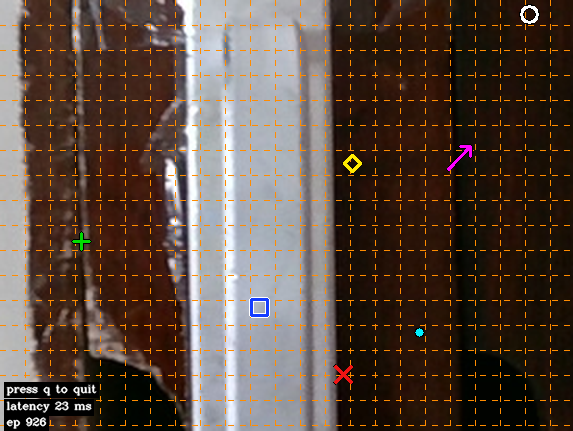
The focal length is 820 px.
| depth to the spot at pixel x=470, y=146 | 19 cm |
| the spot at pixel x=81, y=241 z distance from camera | 18 cm |
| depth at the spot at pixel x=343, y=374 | 18 cm |
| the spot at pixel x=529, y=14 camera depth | 19 cm |
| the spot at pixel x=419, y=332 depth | 18 cm |
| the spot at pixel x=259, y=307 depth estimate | 16 cm |
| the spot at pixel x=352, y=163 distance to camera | 18 cm |
